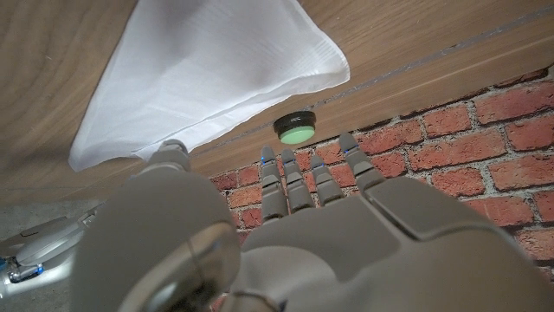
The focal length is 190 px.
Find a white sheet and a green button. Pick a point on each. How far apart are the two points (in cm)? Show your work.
White sheet: pixel (214, 57), depth ≈ 18.7 cm
Green button: pixel (300, 133), depth ≈ 37.4 cm
Offset in the image plane ≈ 12.0 cm
Depth offset = 37.4 - 18.7 = 18.7 cm
Straight-line distance = √(offset in the image plane² + depth offset²) = √(12.0² + 18.7²) = 22.2 cm
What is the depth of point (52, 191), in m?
0.520
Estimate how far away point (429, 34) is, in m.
0.223
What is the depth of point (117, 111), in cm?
23.6
